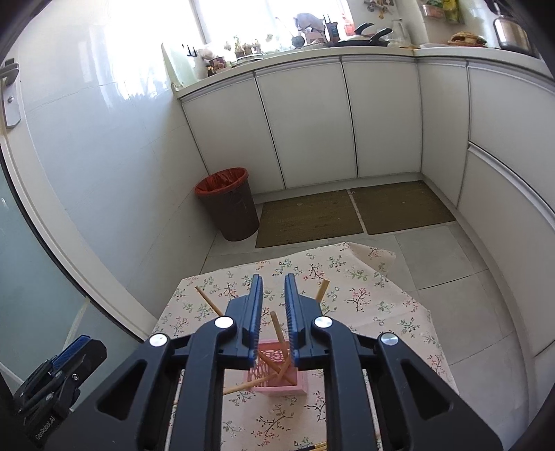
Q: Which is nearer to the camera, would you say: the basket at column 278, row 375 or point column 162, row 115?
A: The basket at column 278, row 375
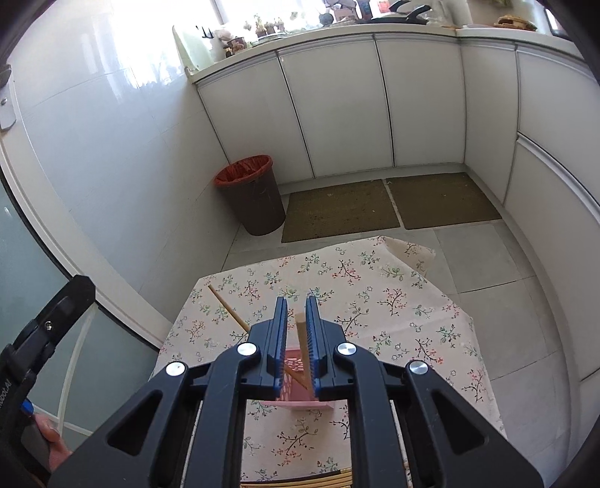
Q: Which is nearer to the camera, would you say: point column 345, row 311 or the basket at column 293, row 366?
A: The basket at column 293, row 366
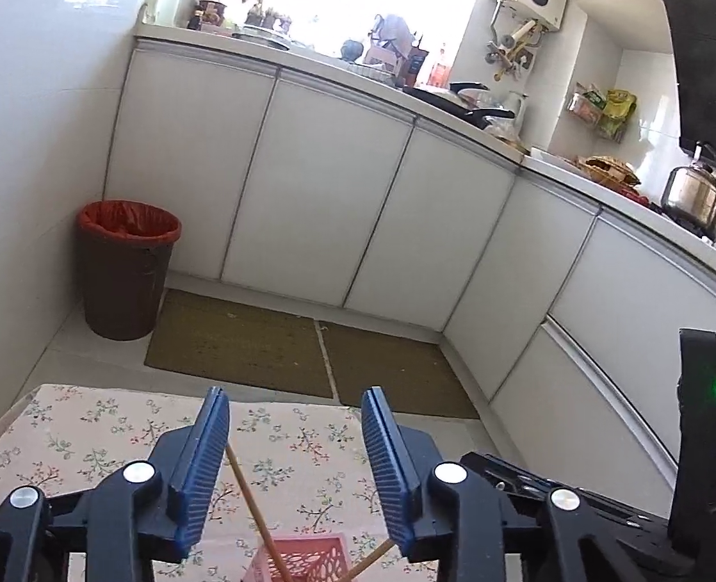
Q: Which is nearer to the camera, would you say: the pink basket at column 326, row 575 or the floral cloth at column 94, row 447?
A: The pink basket
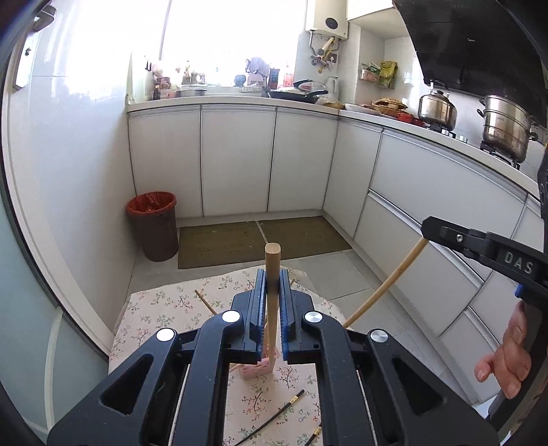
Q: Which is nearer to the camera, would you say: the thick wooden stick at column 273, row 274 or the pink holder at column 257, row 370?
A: The thick wooden stick
